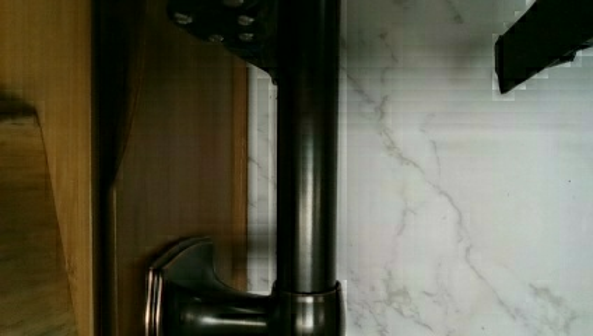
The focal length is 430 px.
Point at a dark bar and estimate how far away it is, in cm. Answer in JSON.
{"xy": [308, 17], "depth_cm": 13.9}
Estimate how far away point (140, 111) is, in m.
0.14
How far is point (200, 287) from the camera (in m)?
0.16
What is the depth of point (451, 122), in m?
0.21
